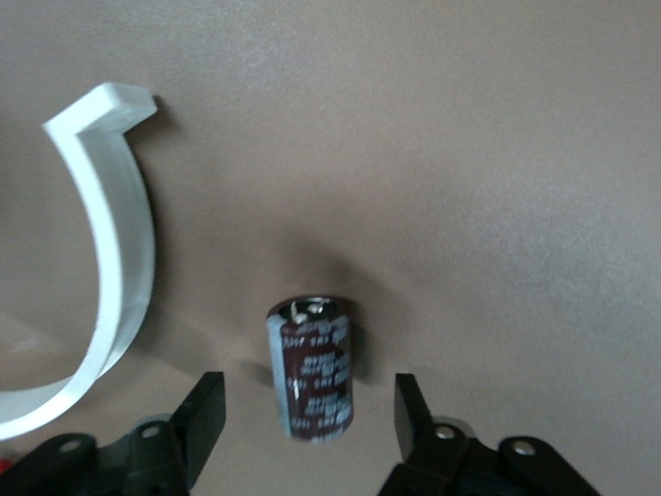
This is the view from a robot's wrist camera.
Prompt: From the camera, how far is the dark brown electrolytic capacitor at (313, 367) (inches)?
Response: Estimated at 5.3in.

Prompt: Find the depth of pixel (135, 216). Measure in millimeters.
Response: 140mm.

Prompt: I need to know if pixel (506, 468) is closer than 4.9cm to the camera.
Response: No

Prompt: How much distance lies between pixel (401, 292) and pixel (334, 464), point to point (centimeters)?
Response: The distance is about 8.8cm.

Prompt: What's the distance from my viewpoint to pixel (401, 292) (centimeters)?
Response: Somewhere near 15.5cm.

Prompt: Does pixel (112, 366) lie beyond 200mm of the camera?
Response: No

